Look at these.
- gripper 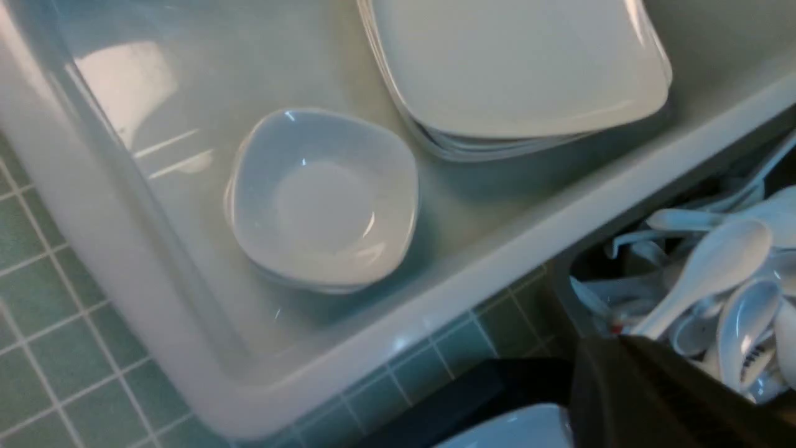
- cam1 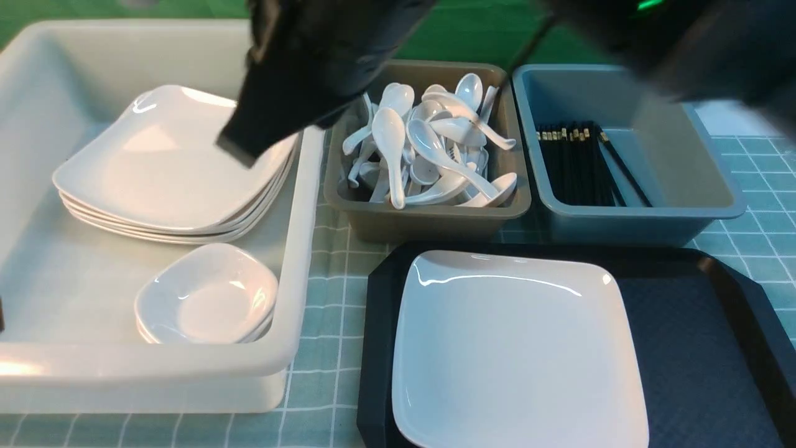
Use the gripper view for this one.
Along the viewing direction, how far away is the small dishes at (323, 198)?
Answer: approx. 42.0 cm
